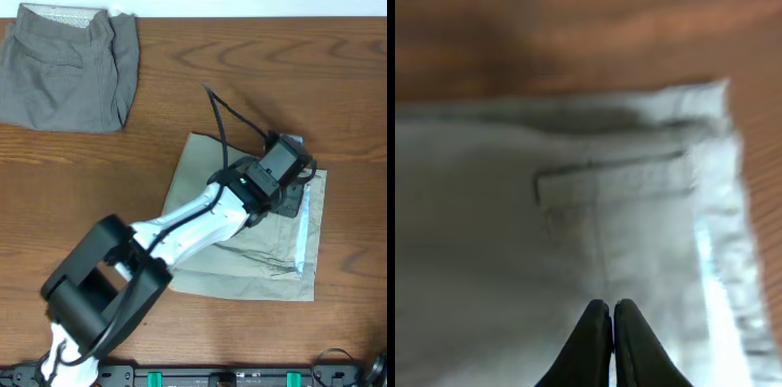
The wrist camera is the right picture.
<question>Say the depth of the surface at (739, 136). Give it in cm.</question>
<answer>16.3 centimeters</answer>
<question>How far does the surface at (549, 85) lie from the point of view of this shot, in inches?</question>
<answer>5.7 inches</answer>
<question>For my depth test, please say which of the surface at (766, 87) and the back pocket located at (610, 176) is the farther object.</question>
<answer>The surface at (766, 87)</answer>
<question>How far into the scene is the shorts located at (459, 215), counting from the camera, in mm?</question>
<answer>122 millimeters</answer>
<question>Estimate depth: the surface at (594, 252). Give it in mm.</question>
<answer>131 millimeters</answer>
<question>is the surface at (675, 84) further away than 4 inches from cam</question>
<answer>Yes</answer>
